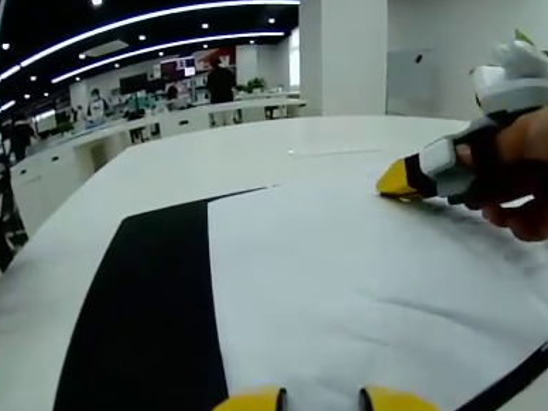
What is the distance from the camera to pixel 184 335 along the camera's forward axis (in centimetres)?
15.3

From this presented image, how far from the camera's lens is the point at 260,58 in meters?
6.560

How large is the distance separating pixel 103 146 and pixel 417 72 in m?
3.502

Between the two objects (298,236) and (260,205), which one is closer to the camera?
(298,236)

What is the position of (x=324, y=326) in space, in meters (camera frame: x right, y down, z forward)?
(0.025, 0.063, 0.144)

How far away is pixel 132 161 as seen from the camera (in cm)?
68.0

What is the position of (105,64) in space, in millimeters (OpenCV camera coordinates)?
(-4074, -3456, 5642)

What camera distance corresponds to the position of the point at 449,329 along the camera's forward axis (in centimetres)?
12.3

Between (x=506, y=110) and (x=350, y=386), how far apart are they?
0.706 ft

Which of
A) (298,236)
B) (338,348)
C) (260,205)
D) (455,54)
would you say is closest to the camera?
(338,348)

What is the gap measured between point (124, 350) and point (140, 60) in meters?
7.539

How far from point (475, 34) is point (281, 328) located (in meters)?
3.350

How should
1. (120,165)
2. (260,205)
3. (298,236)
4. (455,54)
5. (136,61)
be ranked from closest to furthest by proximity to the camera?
(298,236)
(260,205)
(120,165)
(455,54)
(136,61)

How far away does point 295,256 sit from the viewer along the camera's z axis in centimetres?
21.1

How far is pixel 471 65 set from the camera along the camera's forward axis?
230.3 centimetres

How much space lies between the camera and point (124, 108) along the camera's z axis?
16.309 feet

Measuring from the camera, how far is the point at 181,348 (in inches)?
5.70

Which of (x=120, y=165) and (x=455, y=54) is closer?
(x=120, y=165)

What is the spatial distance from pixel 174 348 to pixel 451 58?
351.2 cm

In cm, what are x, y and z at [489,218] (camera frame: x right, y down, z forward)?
(17.2, 0.4, 19.5)

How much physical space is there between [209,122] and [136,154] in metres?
1.648

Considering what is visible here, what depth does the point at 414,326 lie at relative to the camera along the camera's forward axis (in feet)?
0.429

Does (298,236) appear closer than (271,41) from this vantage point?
Yes
